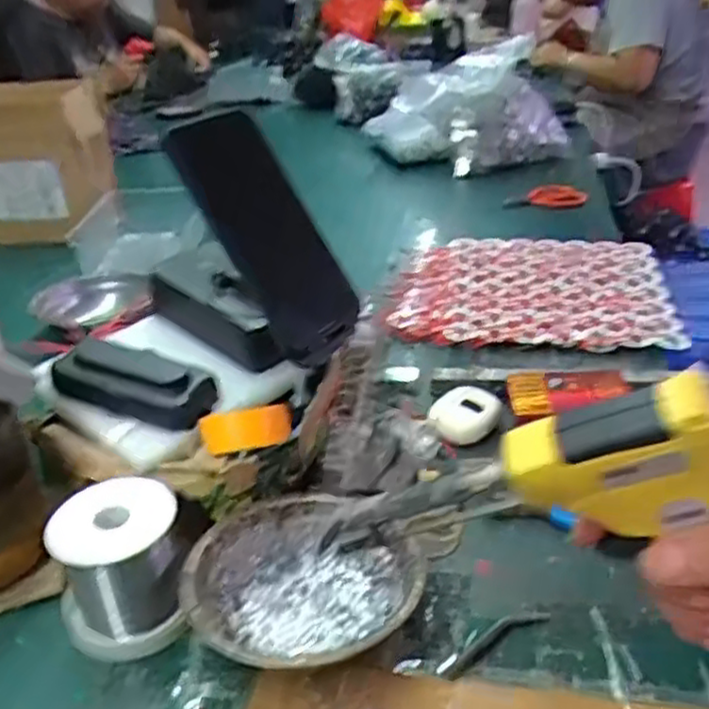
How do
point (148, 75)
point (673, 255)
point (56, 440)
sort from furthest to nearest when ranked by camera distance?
point (148, 75), point (673, 255), point (56, 440)

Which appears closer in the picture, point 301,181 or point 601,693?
point 601,693

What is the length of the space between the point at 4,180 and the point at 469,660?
860 mm

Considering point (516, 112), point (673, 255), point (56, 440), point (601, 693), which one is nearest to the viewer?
point (601, 693)

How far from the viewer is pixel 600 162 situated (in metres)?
1.773

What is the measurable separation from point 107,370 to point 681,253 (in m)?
1.690

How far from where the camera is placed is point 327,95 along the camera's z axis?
1.678 meters

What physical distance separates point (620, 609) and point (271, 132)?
1.553m

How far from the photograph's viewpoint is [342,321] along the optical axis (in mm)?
513

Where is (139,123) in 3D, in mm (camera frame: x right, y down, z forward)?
(-495, -529, 1728)

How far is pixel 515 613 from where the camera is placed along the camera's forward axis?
0.420 m

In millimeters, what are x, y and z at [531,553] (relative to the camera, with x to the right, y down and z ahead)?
(109, 123, 463)

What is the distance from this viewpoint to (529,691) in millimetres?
371

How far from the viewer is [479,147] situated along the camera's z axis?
1.238 metres

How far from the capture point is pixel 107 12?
2.265m

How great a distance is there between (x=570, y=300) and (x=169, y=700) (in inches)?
20.44

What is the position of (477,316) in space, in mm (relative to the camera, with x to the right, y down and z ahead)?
(118, -37, 719)

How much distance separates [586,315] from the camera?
0.715 metres

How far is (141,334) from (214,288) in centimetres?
7.1

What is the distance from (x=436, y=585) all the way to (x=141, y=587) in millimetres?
167

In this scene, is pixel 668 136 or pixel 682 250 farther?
pixel 668 136

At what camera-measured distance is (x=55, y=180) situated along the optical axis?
3.164ft

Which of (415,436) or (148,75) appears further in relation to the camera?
(148,75)
